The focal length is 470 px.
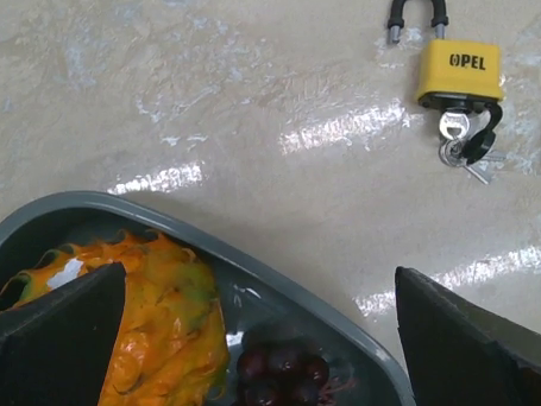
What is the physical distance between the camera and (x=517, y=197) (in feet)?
0.97

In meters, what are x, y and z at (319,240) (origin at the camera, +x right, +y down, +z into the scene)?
(0.032, 0.024, 0.300)

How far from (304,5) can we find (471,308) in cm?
24.4

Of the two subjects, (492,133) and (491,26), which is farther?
(491,26)

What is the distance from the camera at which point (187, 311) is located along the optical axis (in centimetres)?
21.3

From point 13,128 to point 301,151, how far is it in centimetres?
18.6

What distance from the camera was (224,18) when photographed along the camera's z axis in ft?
0.97

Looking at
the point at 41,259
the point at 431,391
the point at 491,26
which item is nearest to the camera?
the point at 431,391

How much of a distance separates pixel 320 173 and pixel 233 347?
12.3 centimetres

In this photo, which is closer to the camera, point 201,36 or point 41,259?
point 41,259

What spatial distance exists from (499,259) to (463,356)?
0.23 meters

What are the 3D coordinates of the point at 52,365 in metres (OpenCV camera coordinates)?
(-0.047, 0.035, 0.102)

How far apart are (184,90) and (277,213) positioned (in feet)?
0.32

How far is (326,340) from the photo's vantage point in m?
0.29

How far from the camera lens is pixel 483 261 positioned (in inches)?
11.76

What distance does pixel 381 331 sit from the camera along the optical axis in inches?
11.85

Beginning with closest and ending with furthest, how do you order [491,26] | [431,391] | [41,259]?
1. [431,391]
2. [41,259]
3. [491,26]

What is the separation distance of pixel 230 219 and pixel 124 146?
82 mm

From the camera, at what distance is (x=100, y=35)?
11.74 inches

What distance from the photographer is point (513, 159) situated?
0.30 metres

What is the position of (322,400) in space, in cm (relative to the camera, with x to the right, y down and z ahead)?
(3.1, 11.8, 27.6)

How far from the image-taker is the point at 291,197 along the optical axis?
0.30 metres

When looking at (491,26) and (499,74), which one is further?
(491,26)
